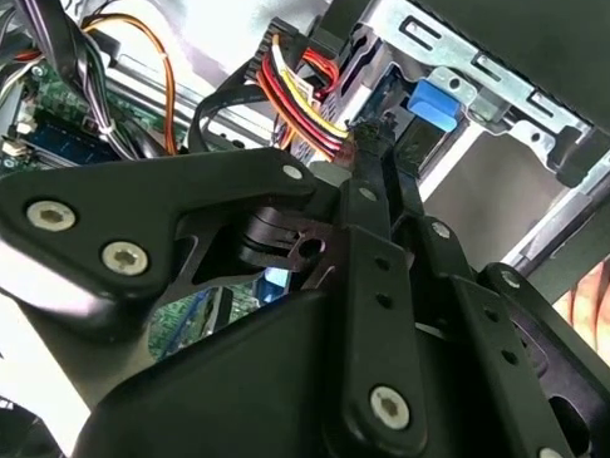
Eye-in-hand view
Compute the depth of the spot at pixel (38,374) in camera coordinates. 2.7 inches.
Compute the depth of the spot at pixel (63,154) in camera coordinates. 11.9 inches.
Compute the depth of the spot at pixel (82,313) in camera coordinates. 2.7 inches.
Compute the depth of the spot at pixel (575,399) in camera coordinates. 3.8 inches.
